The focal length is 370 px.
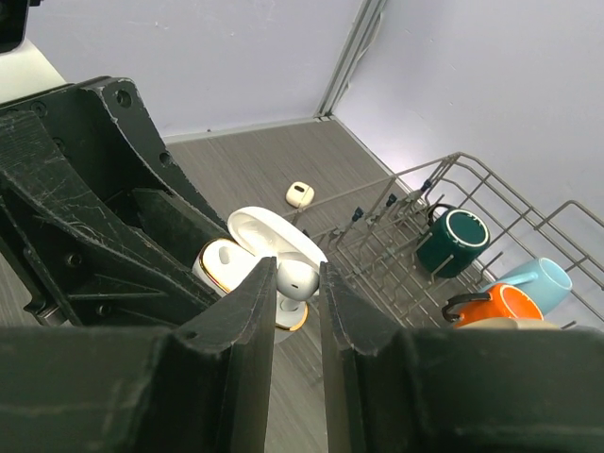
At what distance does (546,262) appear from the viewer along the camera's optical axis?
0.544 metres

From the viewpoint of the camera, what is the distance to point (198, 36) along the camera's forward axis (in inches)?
23.61

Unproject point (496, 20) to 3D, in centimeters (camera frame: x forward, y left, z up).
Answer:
(60.4, -32.0, 34.0)

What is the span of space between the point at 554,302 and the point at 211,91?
67.0cm

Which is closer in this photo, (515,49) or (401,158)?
(515,49)

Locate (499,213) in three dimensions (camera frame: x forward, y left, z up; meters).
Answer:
(0.666, -0.356, 0.022)

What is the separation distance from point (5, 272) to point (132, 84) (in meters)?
0.380

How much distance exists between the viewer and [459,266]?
0.573 meters

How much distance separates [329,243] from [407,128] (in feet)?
1.188

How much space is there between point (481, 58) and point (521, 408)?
74.2cm

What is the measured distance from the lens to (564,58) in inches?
21.53

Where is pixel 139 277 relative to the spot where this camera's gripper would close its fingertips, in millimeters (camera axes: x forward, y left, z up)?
(5, 66, -4)

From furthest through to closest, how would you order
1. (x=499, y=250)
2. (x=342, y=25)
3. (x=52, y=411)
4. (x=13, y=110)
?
1. (x=342, y=25)
2. (x=499, y=250)
3. (x=13, y=110)
4. (x=52, y=411)

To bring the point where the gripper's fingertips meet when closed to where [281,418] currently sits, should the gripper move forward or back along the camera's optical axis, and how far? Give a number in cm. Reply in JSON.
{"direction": "forward", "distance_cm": 26.7}

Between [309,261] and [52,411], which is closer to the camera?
[52,411]

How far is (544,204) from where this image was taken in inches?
24.36

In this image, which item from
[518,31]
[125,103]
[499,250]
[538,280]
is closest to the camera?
[125,103]

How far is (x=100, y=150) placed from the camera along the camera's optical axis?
16.7 centimetres

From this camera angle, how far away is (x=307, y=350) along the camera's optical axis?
478 mm

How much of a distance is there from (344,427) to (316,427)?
1.353 feet

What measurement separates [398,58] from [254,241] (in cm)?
73.6

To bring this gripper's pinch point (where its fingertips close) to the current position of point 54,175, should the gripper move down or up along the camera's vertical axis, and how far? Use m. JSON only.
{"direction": "up", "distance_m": 0.037}

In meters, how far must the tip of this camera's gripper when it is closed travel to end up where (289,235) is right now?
0.015

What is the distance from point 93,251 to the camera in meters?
0.155

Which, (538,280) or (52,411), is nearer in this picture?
(52,411)

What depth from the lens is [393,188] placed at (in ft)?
2.555

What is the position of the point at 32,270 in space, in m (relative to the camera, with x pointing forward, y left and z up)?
(0.158, 0.117, -0.019)
